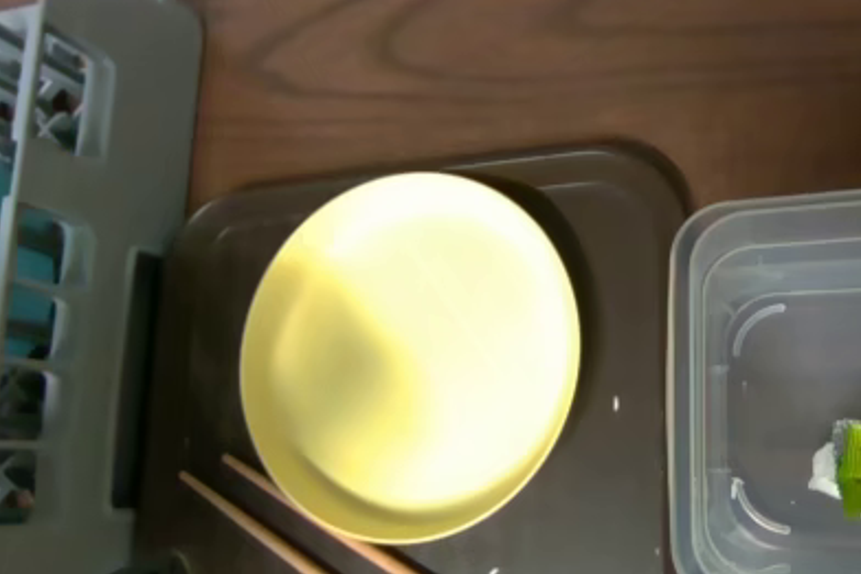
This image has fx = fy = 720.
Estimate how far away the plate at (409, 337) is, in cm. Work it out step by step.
Physical span ≈ 18.7 cm
Edges: (409, 174), (409, 542)
Apparent span = 542 - 174 = 368 px
Distance from the camera = focal length * physical span / apparent span = 720 * 18.7 / 368 = 36.6 cm
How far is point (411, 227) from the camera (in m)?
0.38
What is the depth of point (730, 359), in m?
0.33
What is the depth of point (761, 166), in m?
0.34
